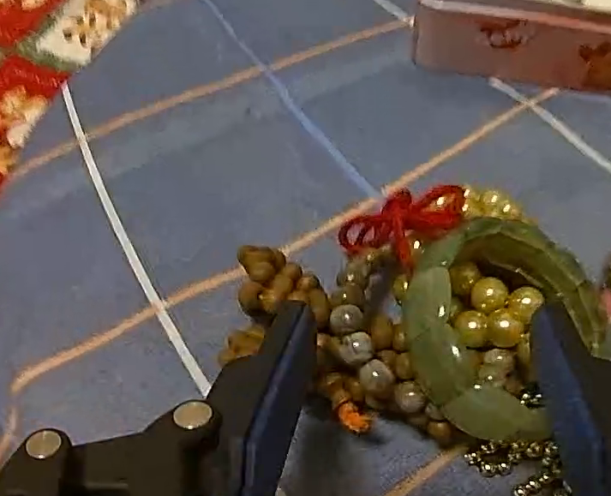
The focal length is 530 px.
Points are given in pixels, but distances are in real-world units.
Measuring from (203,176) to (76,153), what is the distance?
0.193 ft

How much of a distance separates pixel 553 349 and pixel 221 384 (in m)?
0.06

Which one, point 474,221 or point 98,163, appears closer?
point 474,221

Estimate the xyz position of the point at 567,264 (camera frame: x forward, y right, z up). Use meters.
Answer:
(0.140, 0.075, -0.006)

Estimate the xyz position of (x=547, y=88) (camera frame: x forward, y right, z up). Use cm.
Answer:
(22.8, 11.6, 7.7)

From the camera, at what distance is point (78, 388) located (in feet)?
0.50

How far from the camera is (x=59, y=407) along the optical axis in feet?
0.49

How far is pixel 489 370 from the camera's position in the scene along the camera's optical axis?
13.1 cm

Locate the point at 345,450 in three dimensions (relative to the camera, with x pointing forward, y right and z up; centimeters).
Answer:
(14.2, 0.9, -5.7)

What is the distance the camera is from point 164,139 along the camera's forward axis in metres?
0.21

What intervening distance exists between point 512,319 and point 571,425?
0.188 ft

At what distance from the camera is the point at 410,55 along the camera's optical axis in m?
0.25

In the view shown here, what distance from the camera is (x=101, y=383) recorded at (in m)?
0.15

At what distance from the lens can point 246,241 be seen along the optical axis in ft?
0.61

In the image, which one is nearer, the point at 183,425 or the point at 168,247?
the point at 183,425

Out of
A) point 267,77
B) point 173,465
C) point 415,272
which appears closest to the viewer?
point 173,465

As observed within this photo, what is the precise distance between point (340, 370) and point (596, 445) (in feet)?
0.26

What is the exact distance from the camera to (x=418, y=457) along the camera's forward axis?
0.14 metres

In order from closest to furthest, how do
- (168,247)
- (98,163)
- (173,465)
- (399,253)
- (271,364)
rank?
1. (173,465)
2. (271,364)
3. (399,253)
4. (168,247)
5. (98,163)

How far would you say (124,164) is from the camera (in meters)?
0.20

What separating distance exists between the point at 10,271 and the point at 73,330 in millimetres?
39

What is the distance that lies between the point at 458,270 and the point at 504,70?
0.13 metres
